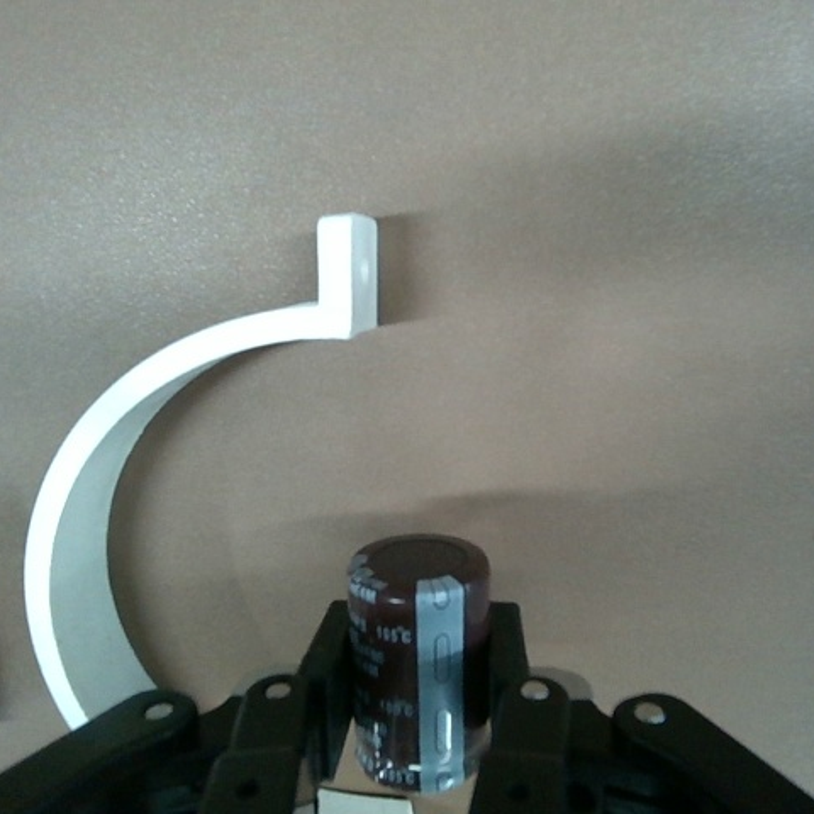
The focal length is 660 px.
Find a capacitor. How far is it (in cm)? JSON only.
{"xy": [418, 585], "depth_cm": 12.5}
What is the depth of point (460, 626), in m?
0.127
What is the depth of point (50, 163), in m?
0.153
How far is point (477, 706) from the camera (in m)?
0.134
